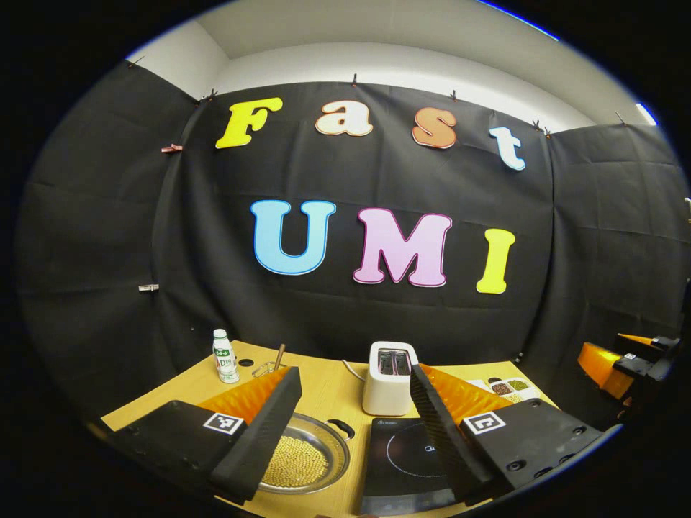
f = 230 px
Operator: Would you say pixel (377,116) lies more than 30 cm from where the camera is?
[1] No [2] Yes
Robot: [2] Yes
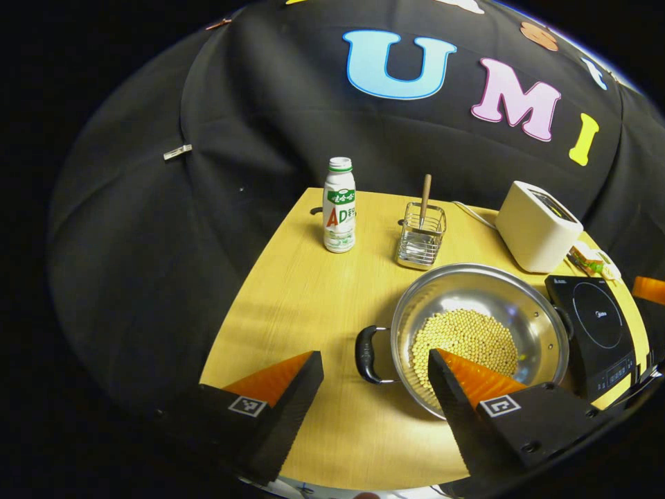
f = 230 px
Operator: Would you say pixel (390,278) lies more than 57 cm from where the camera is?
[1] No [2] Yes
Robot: [1] No
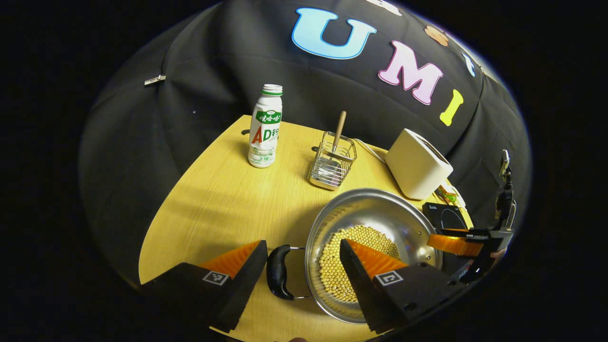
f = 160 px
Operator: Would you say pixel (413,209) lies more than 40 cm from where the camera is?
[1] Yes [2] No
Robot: [2] No
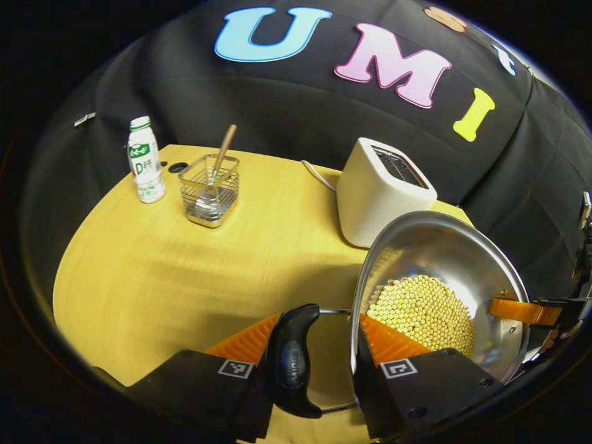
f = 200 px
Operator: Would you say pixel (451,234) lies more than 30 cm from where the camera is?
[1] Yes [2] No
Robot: [2] No
